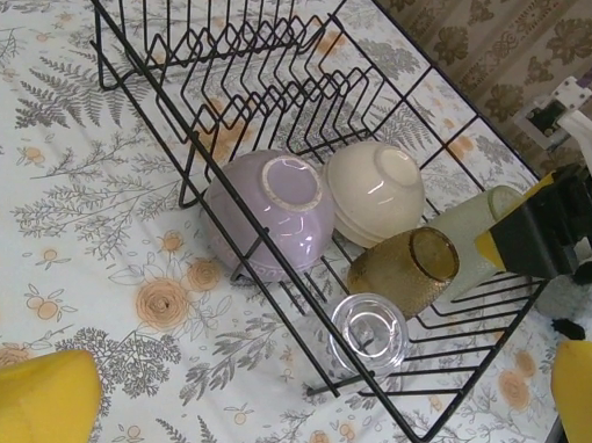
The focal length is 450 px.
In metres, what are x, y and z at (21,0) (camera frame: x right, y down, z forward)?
(-0.275, -0.222, 0.451)

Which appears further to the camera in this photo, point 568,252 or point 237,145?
point 237,145

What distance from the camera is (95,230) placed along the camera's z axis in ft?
1.197

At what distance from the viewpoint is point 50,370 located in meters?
0.084

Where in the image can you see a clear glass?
(368,332)

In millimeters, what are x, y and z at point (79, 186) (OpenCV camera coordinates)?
(-179, -30, 378)

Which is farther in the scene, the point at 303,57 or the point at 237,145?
the point at 303,57

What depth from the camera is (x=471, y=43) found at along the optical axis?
0.753 metres

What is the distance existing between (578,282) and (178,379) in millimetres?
418

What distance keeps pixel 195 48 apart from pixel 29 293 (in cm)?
32.4

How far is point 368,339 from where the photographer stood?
30.2 centimetres

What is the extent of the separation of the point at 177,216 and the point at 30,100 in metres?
0.164

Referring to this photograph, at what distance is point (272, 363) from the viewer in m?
0.370

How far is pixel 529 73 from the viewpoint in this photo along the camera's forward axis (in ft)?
2.316

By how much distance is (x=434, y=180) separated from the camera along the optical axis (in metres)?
0.587

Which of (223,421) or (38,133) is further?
(38,133)

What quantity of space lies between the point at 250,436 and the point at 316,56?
1.586ft

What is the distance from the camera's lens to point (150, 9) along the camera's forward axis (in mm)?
525
